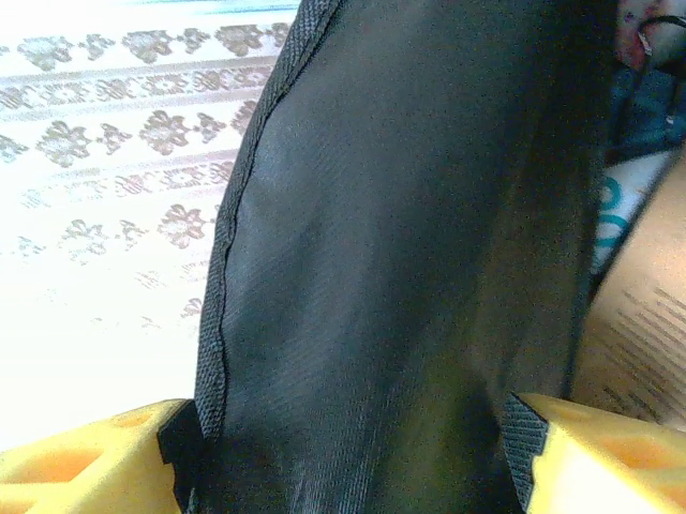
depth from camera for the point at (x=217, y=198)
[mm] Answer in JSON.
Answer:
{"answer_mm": 632}
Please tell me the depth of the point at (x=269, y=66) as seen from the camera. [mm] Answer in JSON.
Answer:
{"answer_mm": 655}
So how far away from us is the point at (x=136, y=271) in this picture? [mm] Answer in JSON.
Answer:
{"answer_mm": 603}
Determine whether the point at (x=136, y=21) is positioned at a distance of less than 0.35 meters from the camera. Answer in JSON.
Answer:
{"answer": false}
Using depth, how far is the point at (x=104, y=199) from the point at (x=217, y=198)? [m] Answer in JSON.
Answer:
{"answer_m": 0.156}
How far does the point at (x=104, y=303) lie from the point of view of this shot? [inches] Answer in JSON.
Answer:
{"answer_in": 23.3}
